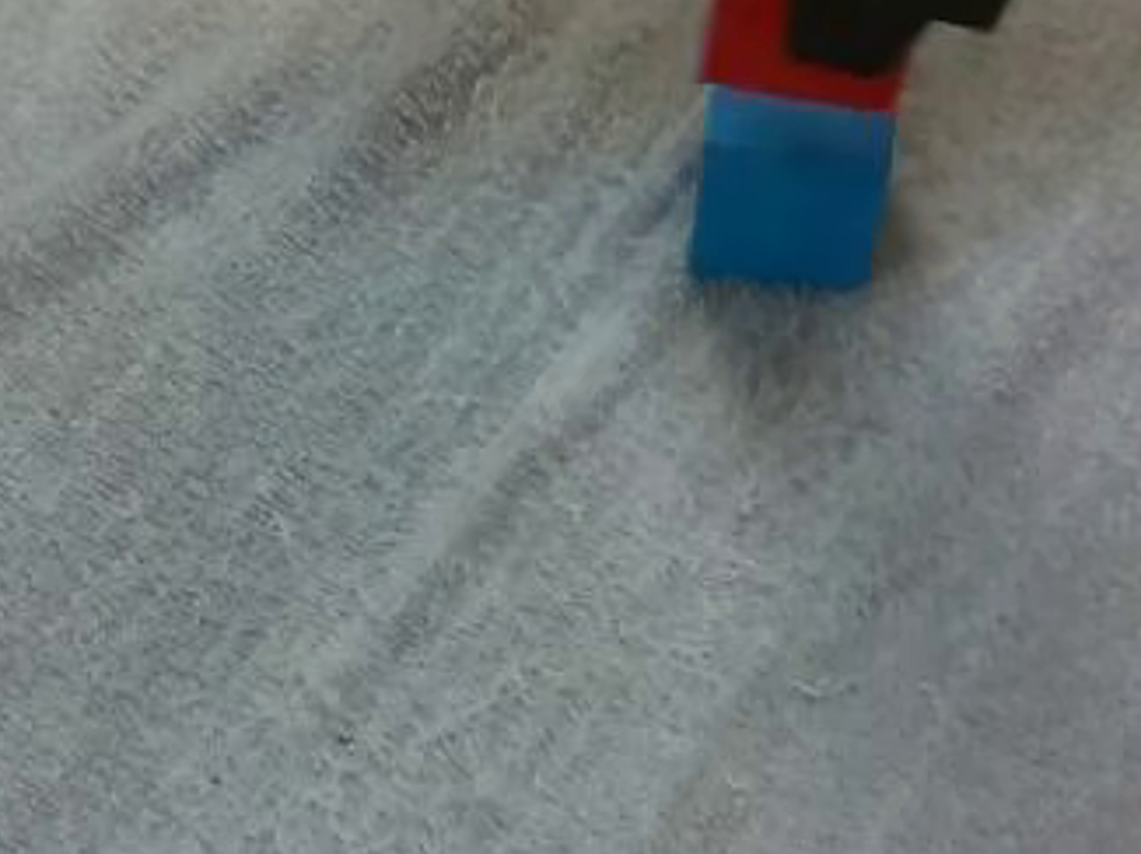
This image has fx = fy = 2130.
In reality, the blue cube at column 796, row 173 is 0.04 metres wide.
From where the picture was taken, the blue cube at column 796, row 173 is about 0.43 metres away.
